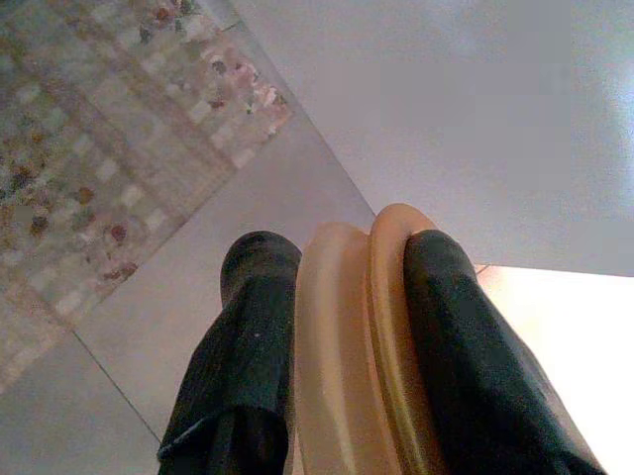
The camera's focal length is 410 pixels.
I need to know: is the point at 317,15 over 20 cm from the camera? Write 1 for yes and 0 for no. 1
Need depth of the point at 194,47 from the camera. (Unit: centimetres) Tell me briefly. About 62.7 cm.
Is the point at 407,28 farther from the camera than the point at 87,85, or is it the other way around? Answer in a sentence. The point at 87,85, it's more distant.
Need depth of the point at 124,116 from the camera. (Unit: centimetres) Answer in a sentence. It's 61.5 cm away.
Quick one: depth of the point at 93,150 in centimetres? Tell me briefly. Looks like 61.0 cm.
For this image, determine the depth of the point at 28,55. (Unit: centimetres) Answer in a sentence. It's 59.0 cm away.
distance from the point at 317,15 to the point at 93,150 in centimetres? Answer in a sentence. I get 40.7 cm.
